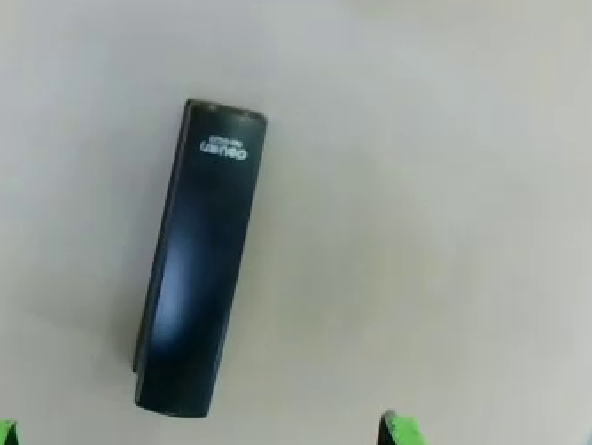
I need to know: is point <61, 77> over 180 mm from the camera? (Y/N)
Y

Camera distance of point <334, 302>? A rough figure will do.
280 mm

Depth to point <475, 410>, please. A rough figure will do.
305 mm

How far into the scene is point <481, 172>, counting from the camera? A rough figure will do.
281 mm

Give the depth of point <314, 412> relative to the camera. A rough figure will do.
289 mm

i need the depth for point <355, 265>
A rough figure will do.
278 mm

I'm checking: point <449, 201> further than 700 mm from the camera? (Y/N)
N

